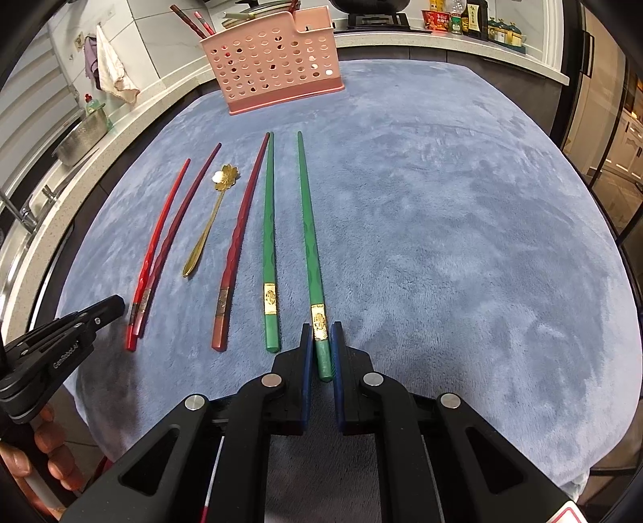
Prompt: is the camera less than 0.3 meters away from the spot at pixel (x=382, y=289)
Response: yes

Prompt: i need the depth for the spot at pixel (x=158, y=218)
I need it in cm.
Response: 21.7

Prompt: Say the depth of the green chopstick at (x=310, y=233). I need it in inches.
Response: 6.4

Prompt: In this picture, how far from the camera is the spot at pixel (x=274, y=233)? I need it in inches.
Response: 6.7

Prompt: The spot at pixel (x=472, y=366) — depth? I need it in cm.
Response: 10.2

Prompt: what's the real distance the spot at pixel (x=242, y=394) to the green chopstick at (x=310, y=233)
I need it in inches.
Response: 4.5

